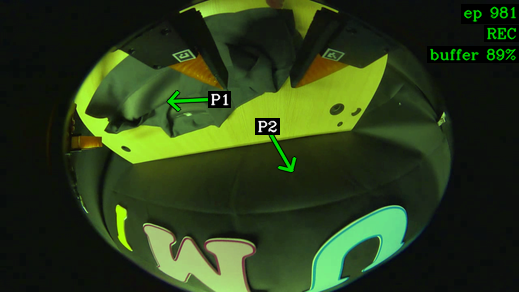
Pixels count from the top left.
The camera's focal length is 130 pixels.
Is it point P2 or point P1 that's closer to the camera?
point P1

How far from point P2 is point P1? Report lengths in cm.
36.6 centimetres

